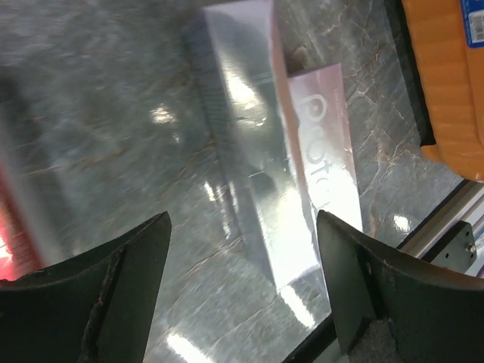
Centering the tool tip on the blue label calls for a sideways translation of 13.9 centimeters to the right.
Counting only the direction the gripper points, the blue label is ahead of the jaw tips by 11.0 centimeters.
